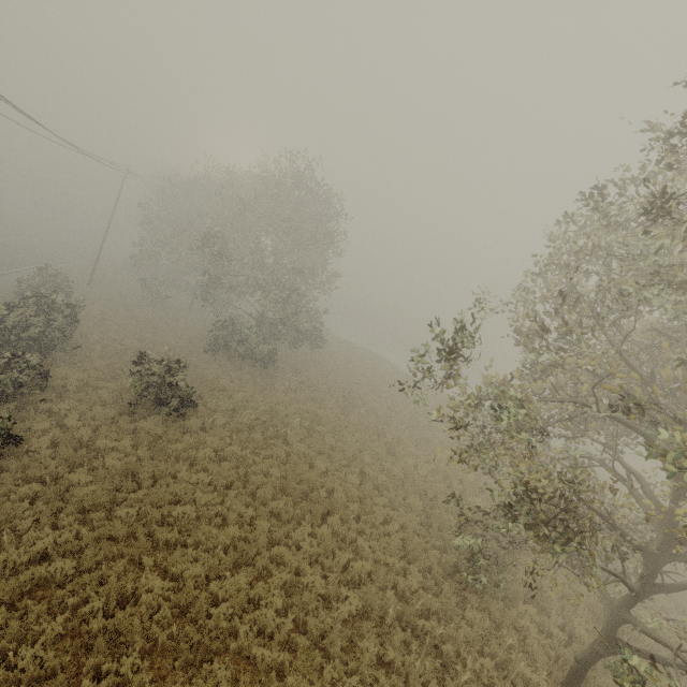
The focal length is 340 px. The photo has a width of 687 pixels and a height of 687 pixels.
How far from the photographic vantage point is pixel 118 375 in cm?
1719

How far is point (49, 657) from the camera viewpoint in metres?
6.16

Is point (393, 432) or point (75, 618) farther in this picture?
point (393, 432)

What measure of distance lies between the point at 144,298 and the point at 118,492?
29082mm

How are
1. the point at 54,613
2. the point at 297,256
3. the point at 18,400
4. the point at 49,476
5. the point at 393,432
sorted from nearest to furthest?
1. the point at 54,613
2. the point at 49,476
3. the point at 18,400
4. the point at 393,432
5. the point at 297,256

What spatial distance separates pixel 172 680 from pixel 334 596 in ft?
13.0

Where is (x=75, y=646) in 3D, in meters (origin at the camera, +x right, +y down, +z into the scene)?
(-5.03, 5.70, 6.46)

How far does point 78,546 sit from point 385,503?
9892 millimetres

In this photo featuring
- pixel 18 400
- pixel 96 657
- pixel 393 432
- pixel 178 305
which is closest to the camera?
pixel 96 657

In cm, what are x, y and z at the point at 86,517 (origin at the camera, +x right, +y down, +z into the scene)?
(-700, 475, 936)

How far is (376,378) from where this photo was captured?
32.0 m

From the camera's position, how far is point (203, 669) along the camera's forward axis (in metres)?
6.78

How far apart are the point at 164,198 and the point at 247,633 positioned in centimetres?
3244

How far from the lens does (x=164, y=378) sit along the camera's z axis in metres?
15.1

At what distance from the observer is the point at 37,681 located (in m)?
6.05

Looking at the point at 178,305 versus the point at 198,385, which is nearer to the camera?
the point at 198,385

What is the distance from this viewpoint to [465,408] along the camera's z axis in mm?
7508

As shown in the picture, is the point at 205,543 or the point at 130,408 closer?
the point at 205,543

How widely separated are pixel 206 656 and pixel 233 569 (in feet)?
7.80

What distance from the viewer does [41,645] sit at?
654 centimetres

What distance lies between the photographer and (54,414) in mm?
13242

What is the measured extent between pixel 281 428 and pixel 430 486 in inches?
294

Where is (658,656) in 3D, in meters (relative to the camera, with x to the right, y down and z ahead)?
(6.96, 6.91, 7.59)
